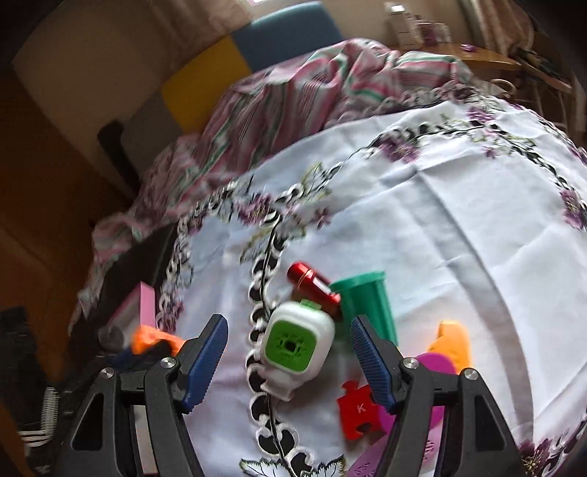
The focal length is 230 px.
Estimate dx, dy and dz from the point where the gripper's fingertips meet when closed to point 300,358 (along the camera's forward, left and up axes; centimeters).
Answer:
(2.2, -0.7, -3.7)

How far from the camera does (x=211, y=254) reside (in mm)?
328

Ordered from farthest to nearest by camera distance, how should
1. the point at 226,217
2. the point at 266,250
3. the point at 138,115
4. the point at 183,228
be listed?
1. the point at 138,115
2. the point at 183,228
3. the point at 226,217
4. the point at 266,250

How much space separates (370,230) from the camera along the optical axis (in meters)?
0.227

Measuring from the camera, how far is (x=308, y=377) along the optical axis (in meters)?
0.151

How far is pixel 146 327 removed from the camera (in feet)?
0.501

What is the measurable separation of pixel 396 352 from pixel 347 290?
0.080 m

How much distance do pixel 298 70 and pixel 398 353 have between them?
54.0cm

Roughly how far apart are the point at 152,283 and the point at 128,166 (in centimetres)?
97.0

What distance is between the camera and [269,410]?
168 millimetres

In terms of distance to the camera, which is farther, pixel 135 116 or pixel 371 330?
pixel 135 116

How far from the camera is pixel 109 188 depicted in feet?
3.870

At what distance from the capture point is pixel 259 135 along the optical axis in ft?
1.687

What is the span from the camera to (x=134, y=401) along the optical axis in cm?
5.8

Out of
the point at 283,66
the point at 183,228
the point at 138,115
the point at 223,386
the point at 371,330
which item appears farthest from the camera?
the point at 138,115

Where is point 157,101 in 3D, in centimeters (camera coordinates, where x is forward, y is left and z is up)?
(68.8, 57.5, 67.8)

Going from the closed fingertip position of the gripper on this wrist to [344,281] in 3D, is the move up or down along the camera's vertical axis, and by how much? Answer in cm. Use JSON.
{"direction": "up", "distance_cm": 2.0}

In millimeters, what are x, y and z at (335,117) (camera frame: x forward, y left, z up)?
(383, -95, 277)

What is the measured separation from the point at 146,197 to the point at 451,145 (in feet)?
3.082

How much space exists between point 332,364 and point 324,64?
0.579m

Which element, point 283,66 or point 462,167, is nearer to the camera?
point 462,167

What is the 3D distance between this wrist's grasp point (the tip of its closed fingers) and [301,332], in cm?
3.2

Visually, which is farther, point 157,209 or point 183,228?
point 157,209

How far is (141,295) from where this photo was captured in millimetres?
304

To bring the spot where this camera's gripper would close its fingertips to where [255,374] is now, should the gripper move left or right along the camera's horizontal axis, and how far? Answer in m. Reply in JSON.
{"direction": "left", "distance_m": 0.033}

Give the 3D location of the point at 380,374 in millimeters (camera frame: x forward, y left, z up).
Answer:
(72, -35, -44)

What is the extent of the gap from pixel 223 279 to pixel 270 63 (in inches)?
31.22
